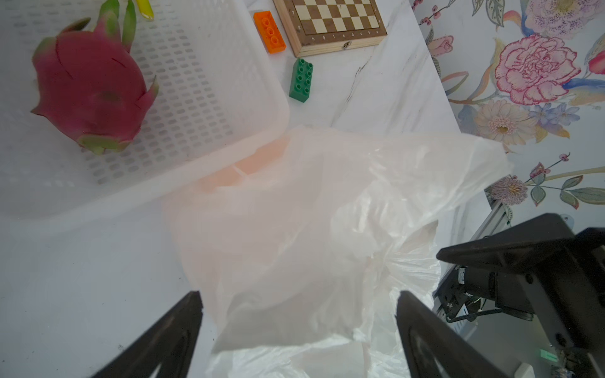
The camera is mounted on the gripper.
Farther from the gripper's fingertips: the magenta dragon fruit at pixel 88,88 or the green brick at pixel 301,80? green brick
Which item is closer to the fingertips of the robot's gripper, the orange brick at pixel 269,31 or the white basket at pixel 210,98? white basket
